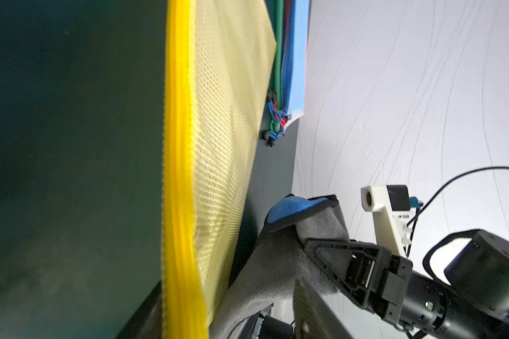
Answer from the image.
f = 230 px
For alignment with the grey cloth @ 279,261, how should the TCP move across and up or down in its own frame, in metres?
The gripper should go 0.051 metres to the right and 0.140 metres down.
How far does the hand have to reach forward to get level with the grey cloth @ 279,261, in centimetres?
Roughly 13.9 centimetres.
